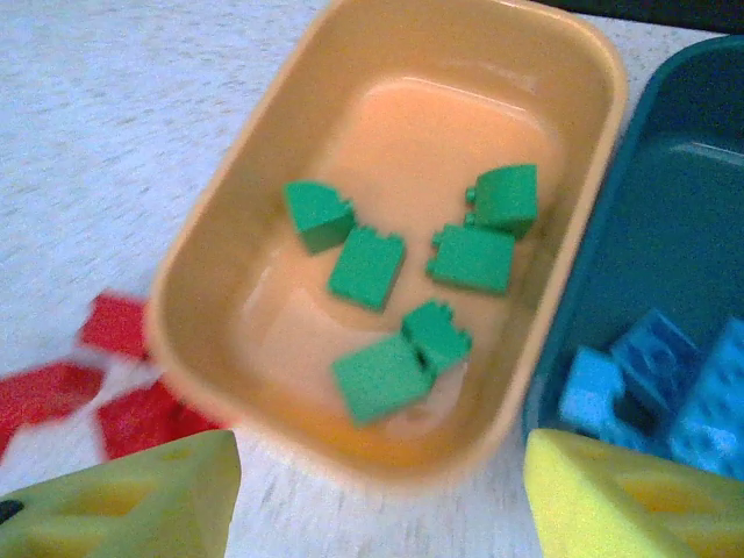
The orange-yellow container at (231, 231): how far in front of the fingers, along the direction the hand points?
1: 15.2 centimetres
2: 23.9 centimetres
1: 15.2 centimetres
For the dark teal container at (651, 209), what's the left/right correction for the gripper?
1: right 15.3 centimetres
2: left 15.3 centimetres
1: right 15.3 centimetres
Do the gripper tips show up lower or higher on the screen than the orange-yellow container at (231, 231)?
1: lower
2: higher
1: lower
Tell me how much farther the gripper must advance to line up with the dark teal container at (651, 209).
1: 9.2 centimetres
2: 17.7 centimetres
2: 17.7 centimetres
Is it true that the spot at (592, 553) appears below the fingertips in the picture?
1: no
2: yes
2: yes
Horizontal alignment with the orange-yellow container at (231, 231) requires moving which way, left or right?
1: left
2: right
1: left
